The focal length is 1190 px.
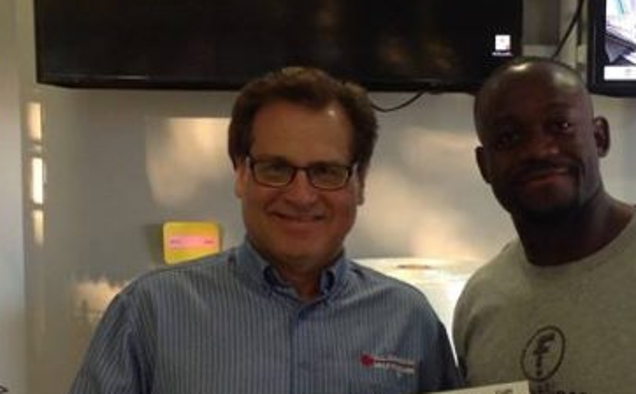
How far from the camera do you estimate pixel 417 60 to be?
2.58 meters

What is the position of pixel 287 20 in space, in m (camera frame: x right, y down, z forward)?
(-0.06, -0.38, 2.62)

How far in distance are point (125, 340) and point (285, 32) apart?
4.09ft

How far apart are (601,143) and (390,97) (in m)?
1.22

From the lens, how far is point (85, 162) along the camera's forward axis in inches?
113

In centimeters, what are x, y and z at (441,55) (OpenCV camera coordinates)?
(27, -30, 257)

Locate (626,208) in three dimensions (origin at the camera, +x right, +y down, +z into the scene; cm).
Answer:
(41, 1, 156)

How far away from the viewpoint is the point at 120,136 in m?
2.86

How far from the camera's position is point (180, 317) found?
1504mm

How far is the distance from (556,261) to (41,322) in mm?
1691

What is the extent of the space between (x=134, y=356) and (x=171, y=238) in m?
1.30

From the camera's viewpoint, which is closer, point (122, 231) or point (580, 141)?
point (580, 141)

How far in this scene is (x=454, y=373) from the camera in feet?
5.28

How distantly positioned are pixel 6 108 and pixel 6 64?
100 mm

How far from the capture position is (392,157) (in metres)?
2.75

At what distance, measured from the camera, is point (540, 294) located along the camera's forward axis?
155 centimetres

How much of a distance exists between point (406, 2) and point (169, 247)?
2.60 ft

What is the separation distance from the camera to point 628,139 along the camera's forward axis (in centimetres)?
263

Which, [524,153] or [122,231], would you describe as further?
[122,231]

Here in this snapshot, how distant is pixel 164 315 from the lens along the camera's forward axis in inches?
59.3

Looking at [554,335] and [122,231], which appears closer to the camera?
[554,335]
